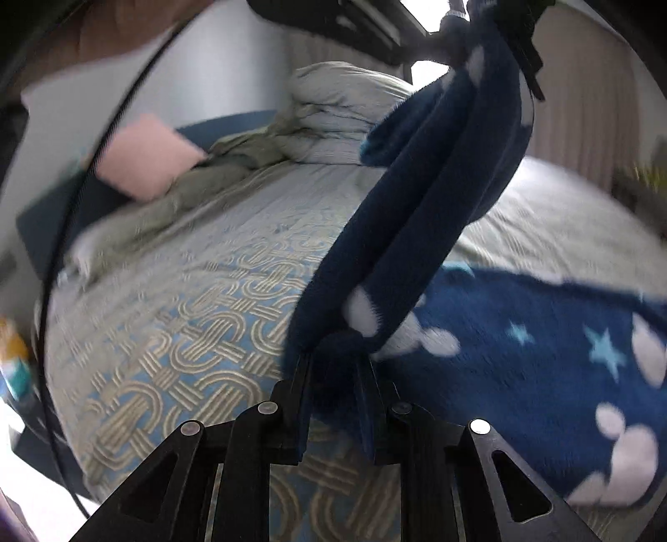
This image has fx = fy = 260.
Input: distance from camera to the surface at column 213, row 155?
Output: Around 0.944 meters.
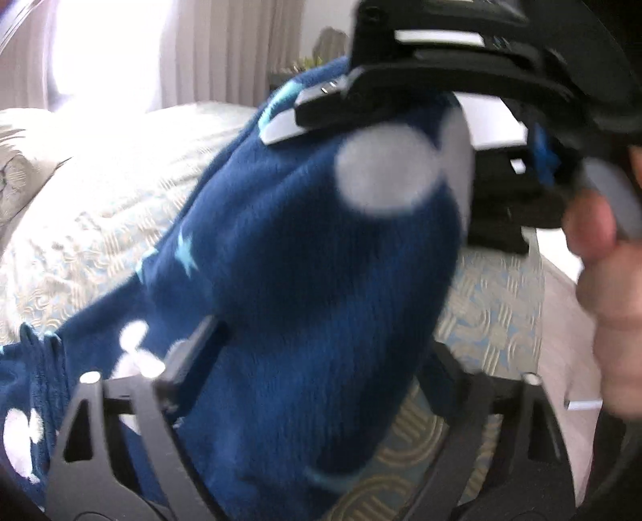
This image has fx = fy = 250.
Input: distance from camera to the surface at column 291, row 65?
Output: Around 2.207 meters.
